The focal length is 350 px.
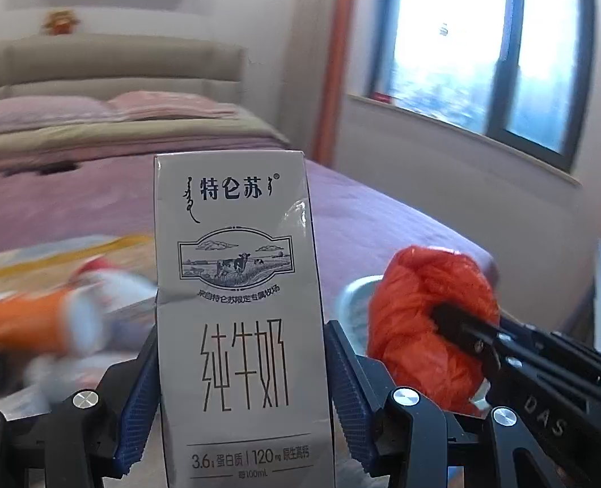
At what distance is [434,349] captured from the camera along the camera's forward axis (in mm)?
161

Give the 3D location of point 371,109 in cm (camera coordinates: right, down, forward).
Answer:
(50.3, -91.1, 223.4)

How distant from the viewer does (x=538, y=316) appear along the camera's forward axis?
63.05 inches

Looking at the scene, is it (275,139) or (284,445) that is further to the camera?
(275,139)

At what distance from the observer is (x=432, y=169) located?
6.533ft

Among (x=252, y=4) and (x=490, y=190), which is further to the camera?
(x=252, y=4)

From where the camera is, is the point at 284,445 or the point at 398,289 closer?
the point at 284,445

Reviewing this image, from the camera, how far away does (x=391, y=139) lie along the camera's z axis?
7.099ft

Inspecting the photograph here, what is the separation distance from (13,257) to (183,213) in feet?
1.319

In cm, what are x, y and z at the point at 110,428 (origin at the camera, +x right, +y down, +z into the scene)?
(-4.2, 4.3, 6.3)

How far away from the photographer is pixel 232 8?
214.2cm

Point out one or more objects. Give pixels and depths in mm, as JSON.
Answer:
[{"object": "bed", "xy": [112, 204], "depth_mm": 946}, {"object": "upright white milk carton", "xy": [242, 340], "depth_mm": 101}]

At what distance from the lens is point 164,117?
157.1cm

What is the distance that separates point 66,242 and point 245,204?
405 mm

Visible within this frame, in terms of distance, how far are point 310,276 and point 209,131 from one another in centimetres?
172.4

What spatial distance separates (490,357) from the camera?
0.132m

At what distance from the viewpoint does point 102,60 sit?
158.8 cm

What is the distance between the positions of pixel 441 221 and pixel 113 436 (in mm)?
2152
